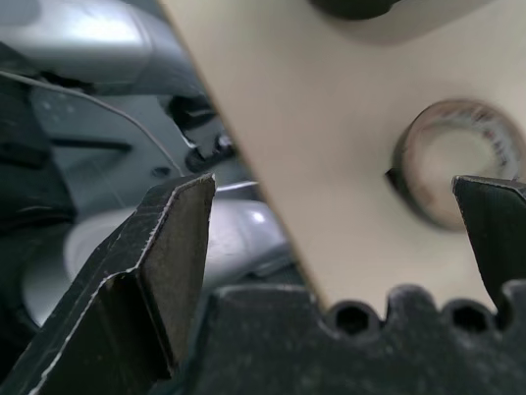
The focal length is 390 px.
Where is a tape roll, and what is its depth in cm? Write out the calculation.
Location: (461, 162)
Opposite edges: (405, 199), (511, 121)
Span in the image = sqrt((511 - 405)^2 + (199 - 121)^2) = 132 px
Physical span: about 5.4 cm
Depth = focal length * physical span / span in the image = 390 * 5.4 / 132 = 16.0 cm
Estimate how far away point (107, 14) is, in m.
0.36
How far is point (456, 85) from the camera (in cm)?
17.0
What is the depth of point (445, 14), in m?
0.17
